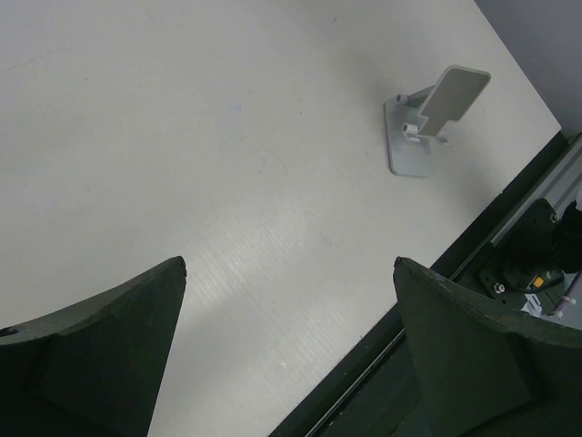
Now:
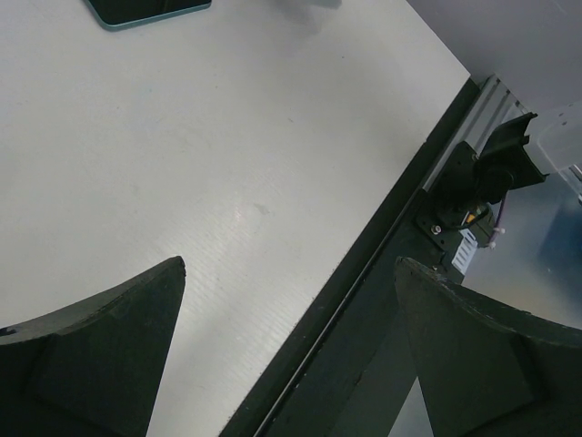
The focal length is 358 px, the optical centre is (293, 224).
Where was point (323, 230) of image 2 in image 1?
[381, 270]
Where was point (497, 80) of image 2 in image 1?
out of view
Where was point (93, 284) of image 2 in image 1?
hidden
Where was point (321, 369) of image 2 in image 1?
[357, 411]
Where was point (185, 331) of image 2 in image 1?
[234, 348]
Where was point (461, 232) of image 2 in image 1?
[526, 296]
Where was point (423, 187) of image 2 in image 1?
[491, 240]
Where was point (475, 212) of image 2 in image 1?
[544, 276]
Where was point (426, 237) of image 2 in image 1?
[488, 294]
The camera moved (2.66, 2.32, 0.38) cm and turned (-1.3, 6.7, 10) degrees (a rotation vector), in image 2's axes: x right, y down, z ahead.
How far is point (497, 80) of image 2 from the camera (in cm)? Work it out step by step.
In image 1: out of view, so can't triangulate
Estimated depth ≈ 68.6 cm
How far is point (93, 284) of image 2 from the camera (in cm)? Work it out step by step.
In image 1: hidden, so can't triangulate
Estimated depth ≈ 32.8 cm
